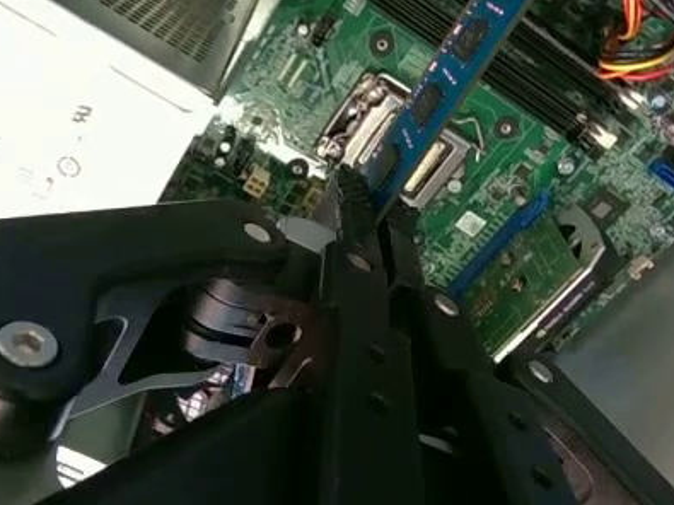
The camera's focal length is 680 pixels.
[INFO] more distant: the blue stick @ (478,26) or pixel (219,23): Pixel (219,23)
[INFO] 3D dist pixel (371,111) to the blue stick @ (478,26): 17.1 centimetres
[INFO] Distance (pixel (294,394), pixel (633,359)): 32.1 centimetres
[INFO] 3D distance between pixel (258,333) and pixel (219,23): 16.1 centimetres
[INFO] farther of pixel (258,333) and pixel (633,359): Pixel (633,359)
